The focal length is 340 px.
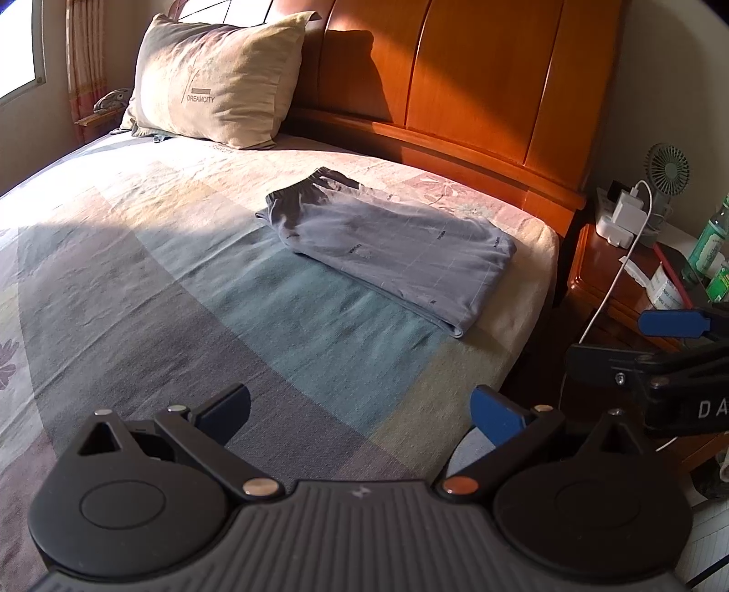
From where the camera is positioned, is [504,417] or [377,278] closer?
[504,417]

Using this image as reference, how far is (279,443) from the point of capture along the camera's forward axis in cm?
24.8

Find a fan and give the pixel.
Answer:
(668, 166)

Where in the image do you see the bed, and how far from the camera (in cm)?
(160, 283), 37.5 cm

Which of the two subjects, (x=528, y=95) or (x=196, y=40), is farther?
(x=196, y=40)

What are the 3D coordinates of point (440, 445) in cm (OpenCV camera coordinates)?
(6.8, 11.6, 26.4)

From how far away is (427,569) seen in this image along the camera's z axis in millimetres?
38

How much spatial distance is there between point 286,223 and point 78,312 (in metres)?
0.314

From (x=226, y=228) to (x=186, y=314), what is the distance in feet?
0.573

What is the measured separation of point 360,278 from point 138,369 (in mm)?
266

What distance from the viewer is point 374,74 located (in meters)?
0.615

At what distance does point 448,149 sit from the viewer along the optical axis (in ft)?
1.948

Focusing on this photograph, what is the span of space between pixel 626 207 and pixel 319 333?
0.546m

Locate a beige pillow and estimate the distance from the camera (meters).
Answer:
[214, 82], 0.623 meters

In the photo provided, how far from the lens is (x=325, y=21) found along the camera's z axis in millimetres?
603

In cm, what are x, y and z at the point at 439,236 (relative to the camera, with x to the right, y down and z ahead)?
(10.8, -9.7, 44.7)

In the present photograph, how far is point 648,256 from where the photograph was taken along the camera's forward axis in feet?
1.466

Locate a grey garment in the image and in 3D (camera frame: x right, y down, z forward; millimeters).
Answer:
(387, 251), at (34, -70, 420)

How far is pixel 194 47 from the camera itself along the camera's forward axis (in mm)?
621

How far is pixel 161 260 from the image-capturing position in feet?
1.336

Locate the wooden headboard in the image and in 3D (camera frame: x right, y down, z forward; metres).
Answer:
(479, 91), at (0.219, -0.399, 0.508)
